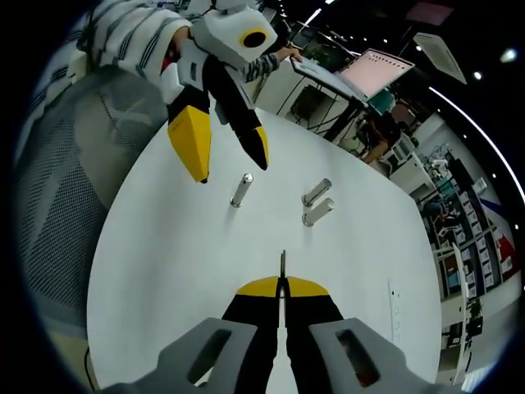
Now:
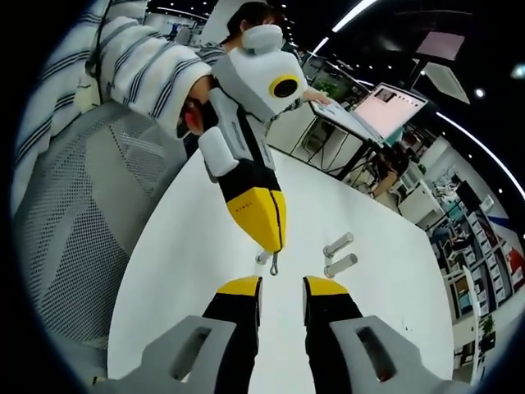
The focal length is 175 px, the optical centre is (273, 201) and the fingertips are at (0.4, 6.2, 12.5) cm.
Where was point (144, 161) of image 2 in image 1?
[132, 129]
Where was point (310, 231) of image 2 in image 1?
[288, 179]
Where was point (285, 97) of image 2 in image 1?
[255, 47]
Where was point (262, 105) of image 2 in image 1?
[234, 54]
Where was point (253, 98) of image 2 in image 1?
[224, 49]
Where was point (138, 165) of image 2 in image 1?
[127, 134]
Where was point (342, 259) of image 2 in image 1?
[319, 205]
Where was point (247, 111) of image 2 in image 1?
[221, 61]
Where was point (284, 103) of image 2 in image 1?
[254, 52]
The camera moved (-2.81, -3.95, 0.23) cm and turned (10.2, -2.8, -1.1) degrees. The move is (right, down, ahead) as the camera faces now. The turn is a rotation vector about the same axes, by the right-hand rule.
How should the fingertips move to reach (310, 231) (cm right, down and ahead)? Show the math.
Match in image 1: (288, 179)
Lens distortion: small
With the camera's turn undone = (288, 179) rotated by (-10.2, 2.8, 1.1) degrees = (297, 211)
Parallax in y = 211 − 231 = -20 px
Pixels from centre = 211 − 201 = 10 px
Depth = (focal length × move down − pixels from centre × move ahead) ÷ parallax = (175 × (-3.95) − 10 × 0.23) ÷ (-20) = (-691.25 − 2.3) ÷ (-20) = -693.55 ÷ (-20) = 34.7 cm
Right of the camera ≈ 7.6 cm
Down from the camera ≈ 6.1 cm
Offset = (right, down, depth) − fingertips = (7.6, 6.1, 34.7) − (0.4, 6.2, 12.5) = (7.2, -0.1, 22.2) cm
Is that point where the fingertips would close? no
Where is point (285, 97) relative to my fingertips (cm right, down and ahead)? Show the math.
Match in image 1: (255, 47)
Lens distortion: too large to triangulate
Estimated depth ≈ 13.9 cm
Right of the camera ≈ 1.1 cm
Down from the camera ≈ -9.5 cm
Offset = (right, down, depth) − fingertips = (1.1, -9.5, 13.9) − (0.4, 6.2, 12.5) = (0.7, -15.7, 1.4) cm
Is that point where the fingertips would close? no
